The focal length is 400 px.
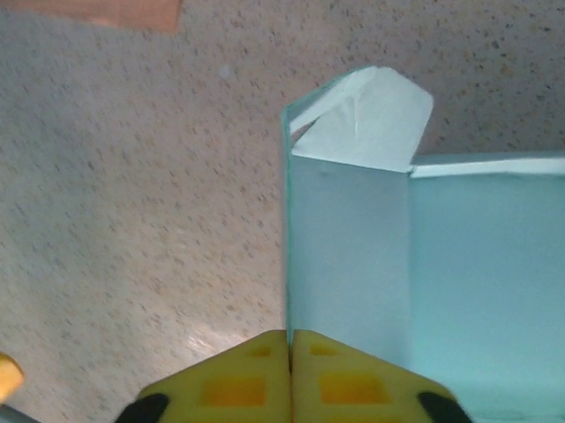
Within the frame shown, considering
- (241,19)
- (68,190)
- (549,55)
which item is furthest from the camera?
(68,190)

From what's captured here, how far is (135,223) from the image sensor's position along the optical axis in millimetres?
275

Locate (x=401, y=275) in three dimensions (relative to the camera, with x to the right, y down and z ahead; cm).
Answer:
(7.0, 3.8, 23.3)

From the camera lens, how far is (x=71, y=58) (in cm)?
28.5

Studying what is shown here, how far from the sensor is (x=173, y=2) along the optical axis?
265mm

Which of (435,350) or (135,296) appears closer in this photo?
(435,350)

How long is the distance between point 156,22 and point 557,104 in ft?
0.85

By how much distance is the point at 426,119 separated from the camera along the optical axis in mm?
234

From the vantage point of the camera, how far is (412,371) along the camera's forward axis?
234 millimetres

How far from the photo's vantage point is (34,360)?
0.961 ft

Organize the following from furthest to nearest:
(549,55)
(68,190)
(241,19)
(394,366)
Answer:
(68,190) > (241,19) > (549,55) > (394,366)

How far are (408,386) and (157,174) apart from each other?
0.24 meters

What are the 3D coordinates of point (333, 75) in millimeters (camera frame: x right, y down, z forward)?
(32, -86, 247)

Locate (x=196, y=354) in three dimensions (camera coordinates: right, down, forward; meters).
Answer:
(-0.058, 0.096, 0.267)

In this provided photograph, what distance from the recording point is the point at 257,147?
0.26 meters

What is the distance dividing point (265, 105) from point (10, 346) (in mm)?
261

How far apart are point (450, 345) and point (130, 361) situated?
0.21m

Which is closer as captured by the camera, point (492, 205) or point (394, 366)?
point (394, 366)

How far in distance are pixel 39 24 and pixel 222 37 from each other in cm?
14.5

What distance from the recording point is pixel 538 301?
0.720 feet

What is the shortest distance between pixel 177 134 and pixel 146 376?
0.551ft

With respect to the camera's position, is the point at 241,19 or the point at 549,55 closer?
the point at 549,55

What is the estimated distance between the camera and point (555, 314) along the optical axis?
0.714ft
